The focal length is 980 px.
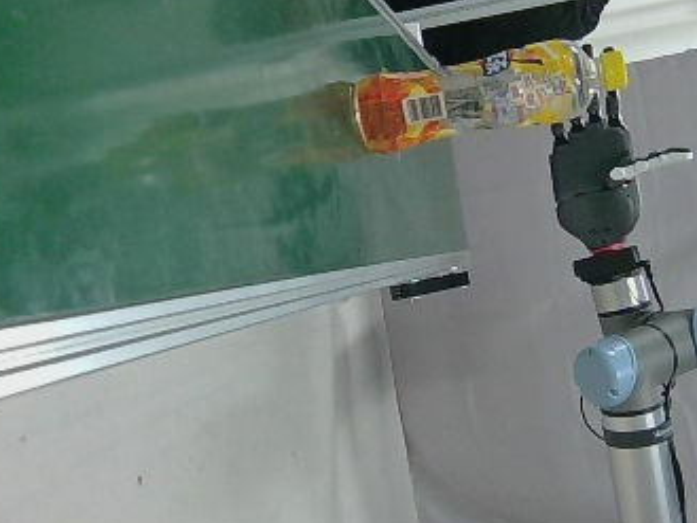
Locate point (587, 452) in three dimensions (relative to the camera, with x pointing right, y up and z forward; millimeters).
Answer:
(399, -319, 1614)

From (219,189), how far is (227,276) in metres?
0.04

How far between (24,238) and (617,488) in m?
1.00

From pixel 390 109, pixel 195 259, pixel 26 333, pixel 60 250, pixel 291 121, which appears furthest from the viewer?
pixel 390 109

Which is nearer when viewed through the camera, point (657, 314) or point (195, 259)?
point (195, 259)

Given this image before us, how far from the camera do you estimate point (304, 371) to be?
3.923ft

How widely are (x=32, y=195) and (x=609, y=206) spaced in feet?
3.38

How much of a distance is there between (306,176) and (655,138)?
1.11 m

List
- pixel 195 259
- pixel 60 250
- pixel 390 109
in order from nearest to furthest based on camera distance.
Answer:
pixel 60 250, pixel 195 259, pixel 390 109

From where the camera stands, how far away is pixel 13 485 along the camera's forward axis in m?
0.62

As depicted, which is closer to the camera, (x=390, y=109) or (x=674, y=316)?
(x=390, y=109)

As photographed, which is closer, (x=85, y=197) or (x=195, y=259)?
(x=85, y=197)

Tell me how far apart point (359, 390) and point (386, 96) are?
731 mm

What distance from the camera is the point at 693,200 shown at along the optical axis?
1.55m

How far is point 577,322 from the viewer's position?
1.60 metres

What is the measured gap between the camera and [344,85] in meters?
0.75

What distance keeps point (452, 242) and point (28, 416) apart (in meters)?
0.69

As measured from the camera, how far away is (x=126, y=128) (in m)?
0.36

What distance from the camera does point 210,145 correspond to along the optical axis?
0.45 metres

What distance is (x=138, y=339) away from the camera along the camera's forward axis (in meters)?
0.35

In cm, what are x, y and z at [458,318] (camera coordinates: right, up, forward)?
(18.7, -9.7, 165.1)

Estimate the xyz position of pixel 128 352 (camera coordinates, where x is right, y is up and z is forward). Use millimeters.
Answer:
(-74, -31, 340)

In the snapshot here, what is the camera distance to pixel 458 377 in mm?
1658
